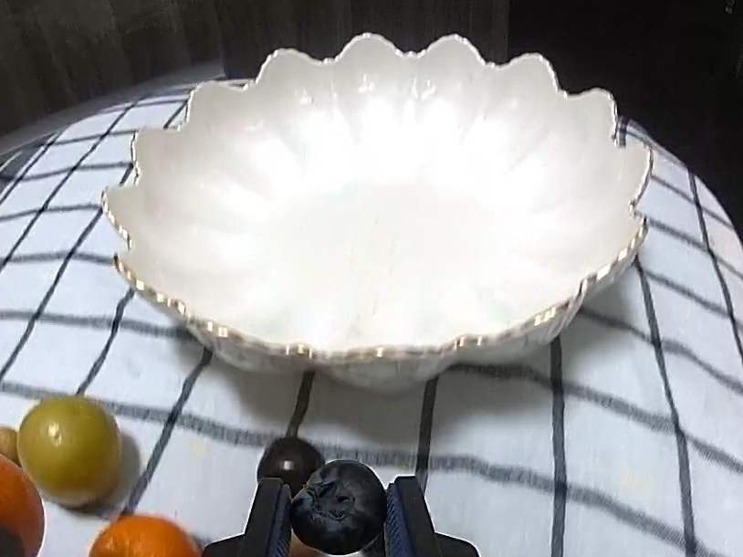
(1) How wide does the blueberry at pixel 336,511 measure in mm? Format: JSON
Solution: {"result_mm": 21}
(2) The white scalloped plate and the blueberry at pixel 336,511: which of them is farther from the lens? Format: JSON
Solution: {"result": "white scalloped plate"}
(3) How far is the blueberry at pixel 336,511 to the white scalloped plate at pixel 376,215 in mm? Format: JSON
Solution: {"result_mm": 245}
